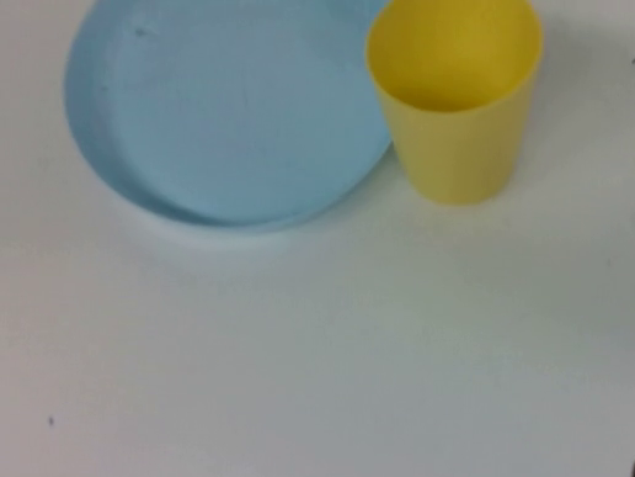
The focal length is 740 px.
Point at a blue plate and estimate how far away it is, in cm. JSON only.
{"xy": [222, 117], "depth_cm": 43.0}
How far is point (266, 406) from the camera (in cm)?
36.0
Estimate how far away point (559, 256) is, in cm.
37.5
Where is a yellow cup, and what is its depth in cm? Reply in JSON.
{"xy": [454, 96], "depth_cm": 39.2}
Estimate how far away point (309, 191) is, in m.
0.402
